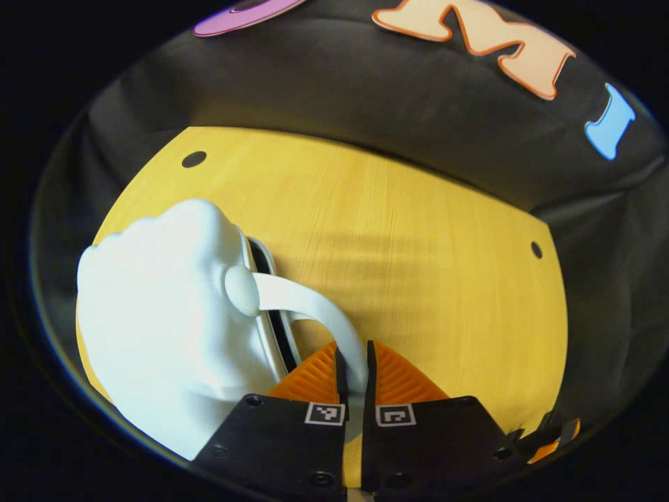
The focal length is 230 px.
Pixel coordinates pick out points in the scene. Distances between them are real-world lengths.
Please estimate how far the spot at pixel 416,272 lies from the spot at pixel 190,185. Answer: 41.0 cm
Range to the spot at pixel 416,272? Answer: 31.2 cm
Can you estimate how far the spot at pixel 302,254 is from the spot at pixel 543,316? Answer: 52.6 cm
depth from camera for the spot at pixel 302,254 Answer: 29.2 cm
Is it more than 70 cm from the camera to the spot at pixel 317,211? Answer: no
